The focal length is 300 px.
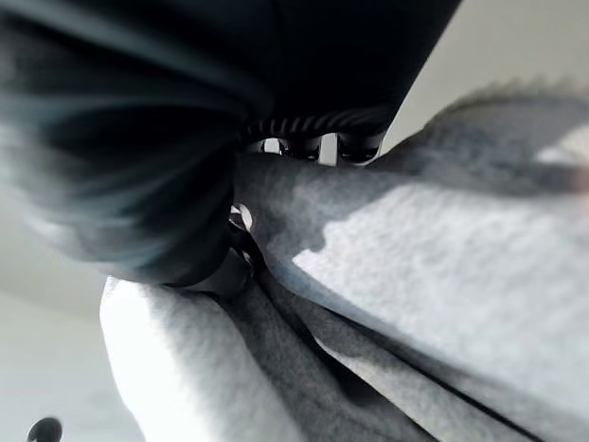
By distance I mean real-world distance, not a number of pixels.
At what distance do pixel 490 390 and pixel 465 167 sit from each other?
0.148 ft

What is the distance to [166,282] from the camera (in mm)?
70

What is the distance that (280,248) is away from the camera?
0.263ft

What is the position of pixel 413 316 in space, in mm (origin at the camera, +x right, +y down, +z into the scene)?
(25, 20, 63)

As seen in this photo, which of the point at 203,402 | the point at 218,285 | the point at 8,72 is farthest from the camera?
the point at 218,285

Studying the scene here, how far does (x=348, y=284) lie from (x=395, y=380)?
26mm

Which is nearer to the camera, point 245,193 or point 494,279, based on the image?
point 494,279

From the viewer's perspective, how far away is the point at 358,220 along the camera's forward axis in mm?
68

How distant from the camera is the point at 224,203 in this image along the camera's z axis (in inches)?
2.79

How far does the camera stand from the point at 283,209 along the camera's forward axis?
0.078 m

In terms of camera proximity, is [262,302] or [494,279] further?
[262,302]

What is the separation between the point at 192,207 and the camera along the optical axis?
0.060 metres

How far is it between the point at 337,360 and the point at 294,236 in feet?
0.114

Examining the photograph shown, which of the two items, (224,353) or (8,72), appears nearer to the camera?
(8,72)

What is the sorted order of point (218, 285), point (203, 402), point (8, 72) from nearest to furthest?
point (8, 72), point (203, 402), point (218, 285)

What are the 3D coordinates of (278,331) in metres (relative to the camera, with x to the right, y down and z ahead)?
(-0.004, 0.030, 0.081)

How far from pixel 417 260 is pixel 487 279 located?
0.040 ft

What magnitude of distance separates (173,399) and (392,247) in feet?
0.184

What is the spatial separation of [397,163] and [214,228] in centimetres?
4.5

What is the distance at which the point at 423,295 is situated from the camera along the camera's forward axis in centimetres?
6.2

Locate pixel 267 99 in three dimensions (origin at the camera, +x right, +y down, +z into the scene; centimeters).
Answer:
(-0.6, -2.6, 6.4)

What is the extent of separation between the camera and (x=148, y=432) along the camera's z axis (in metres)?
0.064

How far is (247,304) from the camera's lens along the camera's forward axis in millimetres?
86
